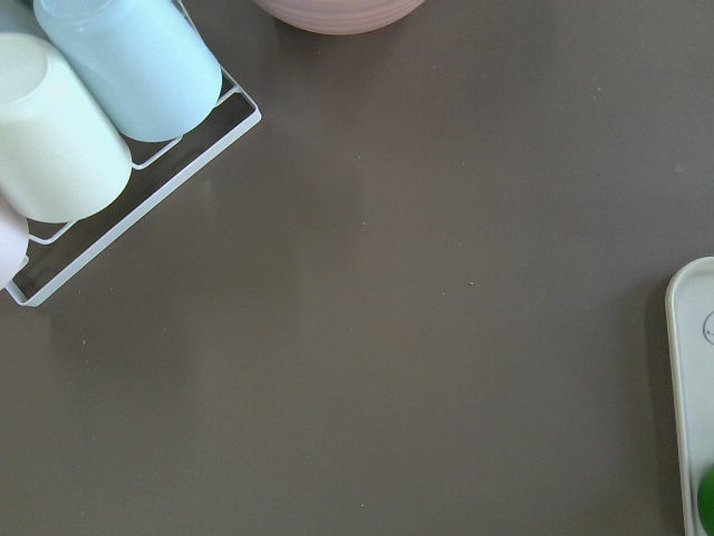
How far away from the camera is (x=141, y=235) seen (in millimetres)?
391

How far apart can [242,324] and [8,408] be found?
0.18m

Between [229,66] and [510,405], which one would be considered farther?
[229,66]

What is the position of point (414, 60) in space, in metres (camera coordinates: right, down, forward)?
(0.045, -0.166, 0.409)

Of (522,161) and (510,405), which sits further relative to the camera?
(522,161)

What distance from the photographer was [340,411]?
0.37m

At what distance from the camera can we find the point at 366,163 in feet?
1.30

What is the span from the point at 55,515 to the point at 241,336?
17.7cm

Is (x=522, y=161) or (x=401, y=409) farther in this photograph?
(x=522, y=161)

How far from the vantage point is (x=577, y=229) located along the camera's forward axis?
1.262ft

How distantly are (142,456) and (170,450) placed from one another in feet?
0.07

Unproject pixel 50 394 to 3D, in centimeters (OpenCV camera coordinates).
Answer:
(-22.1, 8.9, 37.3)

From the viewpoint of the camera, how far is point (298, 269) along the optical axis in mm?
384

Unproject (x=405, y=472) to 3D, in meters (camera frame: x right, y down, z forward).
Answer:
(0.033, 0.140, 0.360)

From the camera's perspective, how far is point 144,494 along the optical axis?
361mm

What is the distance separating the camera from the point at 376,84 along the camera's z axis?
40.6 centimetres

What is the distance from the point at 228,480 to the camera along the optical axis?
36.1 centimetres

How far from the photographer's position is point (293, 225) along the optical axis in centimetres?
39.0

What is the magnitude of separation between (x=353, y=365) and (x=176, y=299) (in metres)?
0.14

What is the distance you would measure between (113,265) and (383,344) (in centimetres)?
20.9

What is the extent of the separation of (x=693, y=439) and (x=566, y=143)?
229 mm
